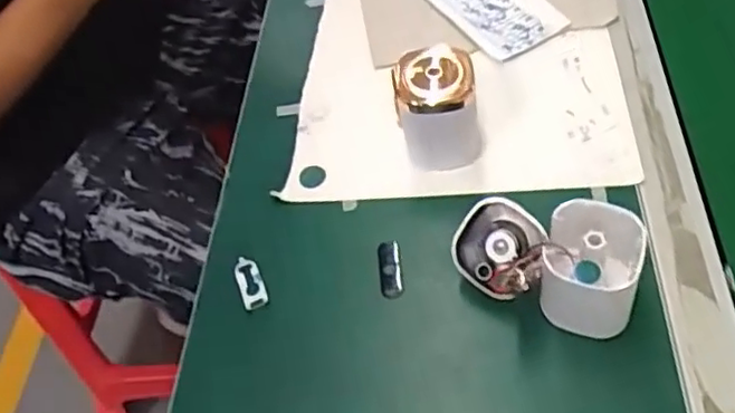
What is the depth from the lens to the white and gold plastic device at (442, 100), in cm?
50.7
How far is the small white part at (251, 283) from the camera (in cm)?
46.8
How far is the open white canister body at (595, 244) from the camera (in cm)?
41.8
